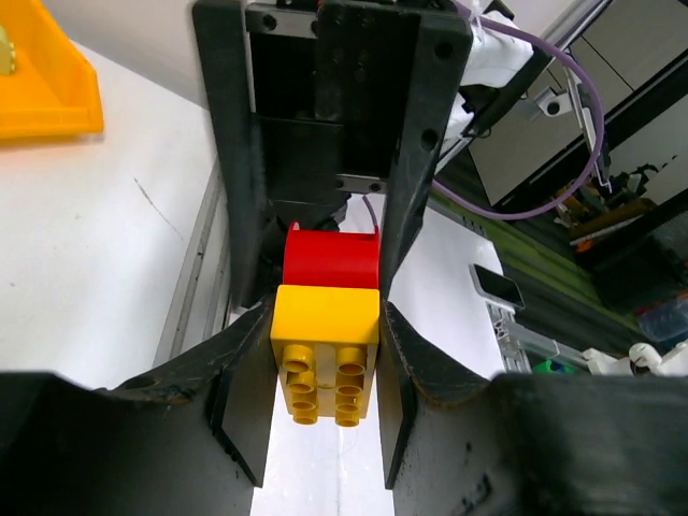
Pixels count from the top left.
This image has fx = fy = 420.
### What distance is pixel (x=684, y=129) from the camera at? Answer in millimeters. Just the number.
3329

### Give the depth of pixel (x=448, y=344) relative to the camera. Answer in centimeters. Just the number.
70.2

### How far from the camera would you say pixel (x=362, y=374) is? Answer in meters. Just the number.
0.136

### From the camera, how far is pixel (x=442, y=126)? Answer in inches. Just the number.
6.6

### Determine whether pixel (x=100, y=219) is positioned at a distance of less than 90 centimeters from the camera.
Yes

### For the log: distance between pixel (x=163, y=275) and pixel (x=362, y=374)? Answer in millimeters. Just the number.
397

